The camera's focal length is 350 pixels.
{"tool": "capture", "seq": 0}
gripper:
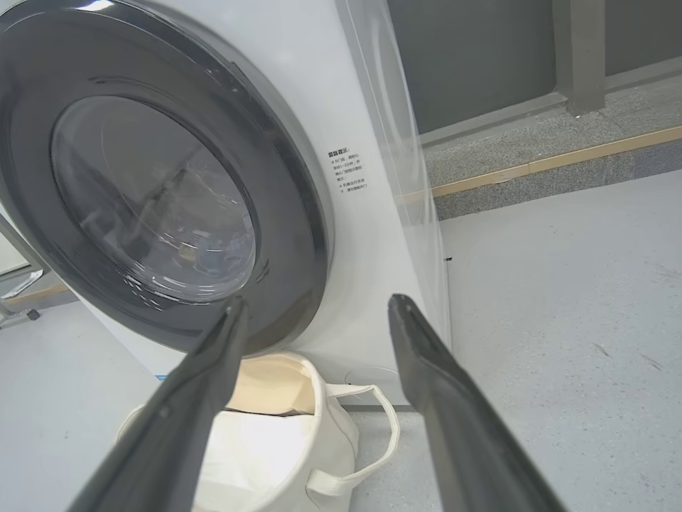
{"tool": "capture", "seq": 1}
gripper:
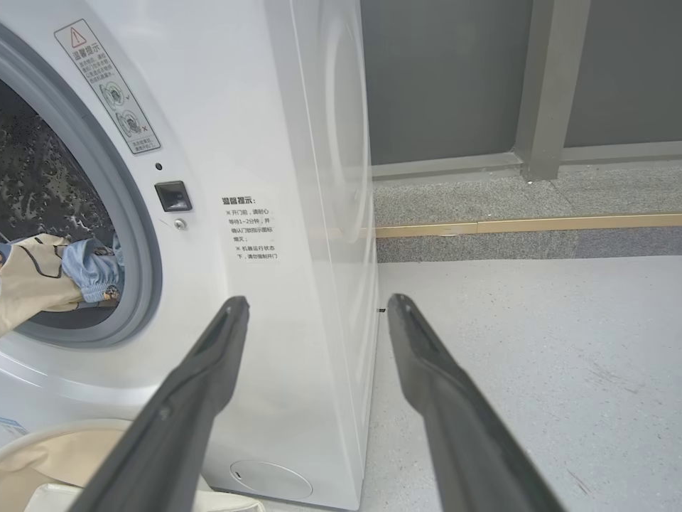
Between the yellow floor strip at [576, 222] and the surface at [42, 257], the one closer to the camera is the surface at [42, 257].
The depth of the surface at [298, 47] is 20.2 centimeters.
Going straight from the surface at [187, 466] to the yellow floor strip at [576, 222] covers 101.5 centimeters.
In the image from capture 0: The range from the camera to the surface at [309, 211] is 35.5 centimeters.
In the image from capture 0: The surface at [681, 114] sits 88.8 centimeters from the camera.
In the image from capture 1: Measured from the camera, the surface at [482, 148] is 113.9 centimeters away.
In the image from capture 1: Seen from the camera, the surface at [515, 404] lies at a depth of 60.5 centimeters.
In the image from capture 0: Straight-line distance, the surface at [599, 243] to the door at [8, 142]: 107.6 centimeters.
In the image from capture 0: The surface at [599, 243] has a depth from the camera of 80.3 centimeters.
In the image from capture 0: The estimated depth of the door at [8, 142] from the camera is 39.5 centimeters.
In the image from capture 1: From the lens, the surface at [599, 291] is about 81.2 centimeters away.
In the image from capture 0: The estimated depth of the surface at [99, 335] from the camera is 134.4 centimeters.
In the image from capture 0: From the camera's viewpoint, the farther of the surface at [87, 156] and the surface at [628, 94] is the surface at [628, 94].
